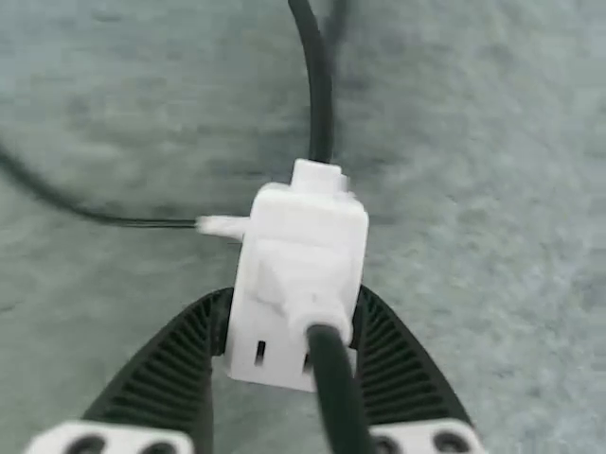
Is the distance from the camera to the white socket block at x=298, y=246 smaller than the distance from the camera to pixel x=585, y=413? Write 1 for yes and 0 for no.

1

